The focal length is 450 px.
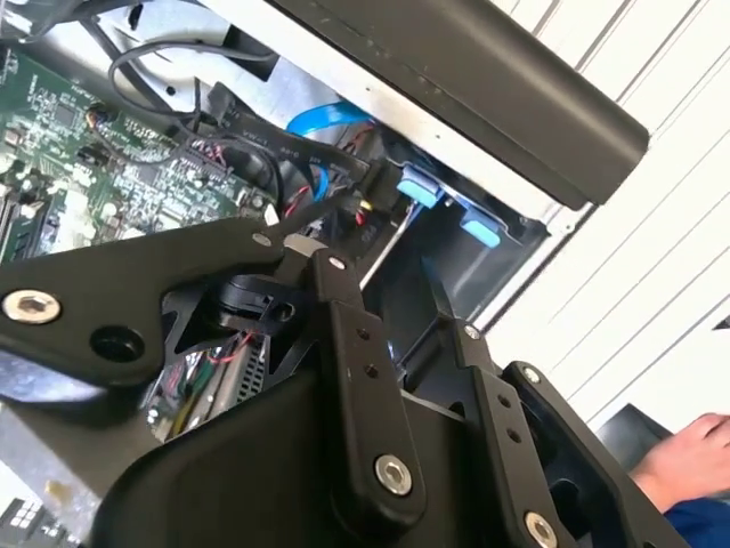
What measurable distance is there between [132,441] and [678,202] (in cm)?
39.6

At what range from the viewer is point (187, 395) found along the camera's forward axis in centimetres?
32.9

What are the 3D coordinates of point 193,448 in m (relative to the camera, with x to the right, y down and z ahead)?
(-0.024, 0.025, 0.063)

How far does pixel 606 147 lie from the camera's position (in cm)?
15.6

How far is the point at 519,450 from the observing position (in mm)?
82

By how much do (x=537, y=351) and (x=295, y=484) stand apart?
1.258ft

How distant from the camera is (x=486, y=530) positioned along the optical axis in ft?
0.230

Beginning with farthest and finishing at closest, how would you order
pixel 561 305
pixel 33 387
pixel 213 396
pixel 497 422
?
pixel 561 305, pixel 213 396, pixel 497 422, pixel 33 387

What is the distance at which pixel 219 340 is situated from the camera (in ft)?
0.336

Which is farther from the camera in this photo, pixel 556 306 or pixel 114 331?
pixel 556 306

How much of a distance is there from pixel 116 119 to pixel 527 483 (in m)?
0.315

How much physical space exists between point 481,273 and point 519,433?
12.9cm

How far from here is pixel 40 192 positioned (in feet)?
1.020

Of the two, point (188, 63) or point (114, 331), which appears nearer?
point (114, 331)

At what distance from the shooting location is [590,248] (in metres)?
0.361

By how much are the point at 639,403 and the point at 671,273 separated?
28.8cm

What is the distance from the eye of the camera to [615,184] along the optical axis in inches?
6.32

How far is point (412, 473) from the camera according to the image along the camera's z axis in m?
0.067

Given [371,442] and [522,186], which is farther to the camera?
[522,186]

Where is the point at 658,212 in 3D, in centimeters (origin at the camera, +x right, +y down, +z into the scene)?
(22.8, -4.6, 34.6)

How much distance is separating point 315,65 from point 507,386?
111mm

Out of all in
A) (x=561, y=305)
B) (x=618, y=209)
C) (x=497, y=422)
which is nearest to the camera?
(x=497, y=422)

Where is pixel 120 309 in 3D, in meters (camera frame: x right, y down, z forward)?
(-0.039, 0.006, 0.072)
